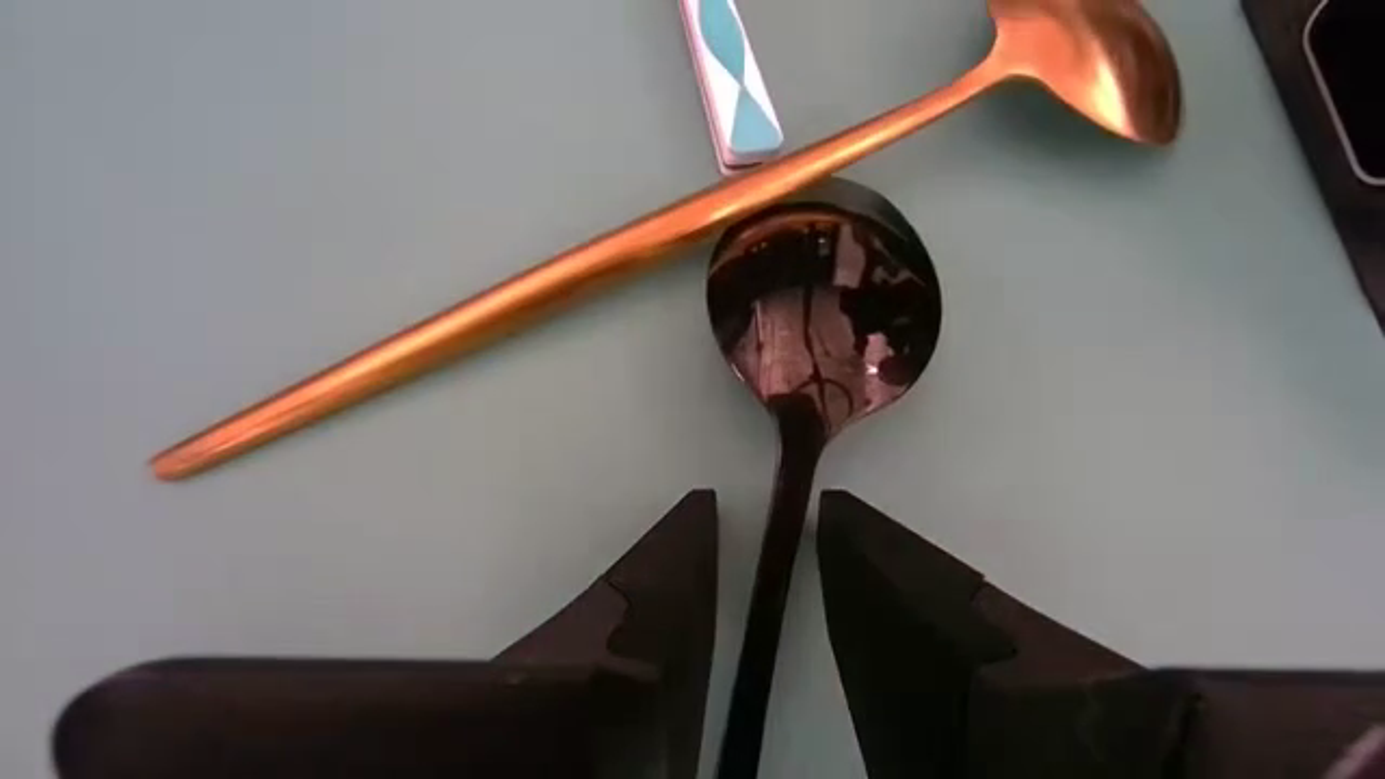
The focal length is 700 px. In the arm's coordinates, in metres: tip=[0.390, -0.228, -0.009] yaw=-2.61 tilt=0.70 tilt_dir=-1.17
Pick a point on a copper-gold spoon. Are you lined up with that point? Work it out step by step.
Copper-gold spoon: pixel (542, 282)
Going straight down, the gripper lands at: (763, 517)
Error right in the picture: about -0.036 m
Error up in the picture: about 0.035 m
Picture right, in the arm's axes = (cos(yaw), sin(yaw)) = (cos(-2.61), sin(-2.61)) = (-0.862, -0.507)
Picture up, in the arm's axes = (-sin(yaw), cos(yaw)) = (0.507, -0.862)
Move = error right * picture right + error up * picture up = -0.036 * (-0.862, -0.507) + 0.035 * (0.507, -0.862) = (0.049, -0.012) m
New position = tip + move = (0.390, -0.228) + (0.049, -0.012) = (0.439, -0.240) m
Length of the move = sqrt(0.049^2 + (-0.012)^2) = 0.050 m
Lined up (within 0.02 m)? 0.050 >= 0.02, so no
